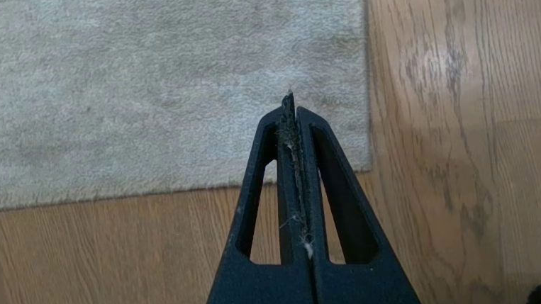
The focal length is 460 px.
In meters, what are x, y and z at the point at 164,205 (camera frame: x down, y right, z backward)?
(0.068, -0.136, -0.569)

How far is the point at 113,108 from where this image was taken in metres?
0.549

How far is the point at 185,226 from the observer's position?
57.3 cm

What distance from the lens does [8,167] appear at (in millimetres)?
561

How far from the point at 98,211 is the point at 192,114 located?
17.5 cm

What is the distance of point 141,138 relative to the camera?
553mm

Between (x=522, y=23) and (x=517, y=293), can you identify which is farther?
(x=517, y=293)

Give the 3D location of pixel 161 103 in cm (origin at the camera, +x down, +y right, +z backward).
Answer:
(-6.0, -13.5, -54.9)

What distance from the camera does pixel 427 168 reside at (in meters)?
0.570

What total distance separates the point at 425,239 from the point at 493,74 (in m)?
0.218

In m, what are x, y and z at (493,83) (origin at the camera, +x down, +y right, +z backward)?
(-0.083, 0.267, -0.558)

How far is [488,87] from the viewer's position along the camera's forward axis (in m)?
0.558

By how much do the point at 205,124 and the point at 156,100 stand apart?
0.067 m

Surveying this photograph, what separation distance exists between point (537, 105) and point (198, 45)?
416 millimetres

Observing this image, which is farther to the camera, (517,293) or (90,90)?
(517,293)

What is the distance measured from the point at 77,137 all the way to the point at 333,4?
0.351m

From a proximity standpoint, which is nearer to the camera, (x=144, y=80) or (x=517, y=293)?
(x=144, y=80)

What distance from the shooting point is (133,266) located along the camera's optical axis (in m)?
0.580

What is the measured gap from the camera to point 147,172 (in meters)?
0.558

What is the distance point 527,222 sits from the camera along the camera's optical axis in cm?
57.7

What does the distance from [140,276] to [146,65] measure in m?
0.270
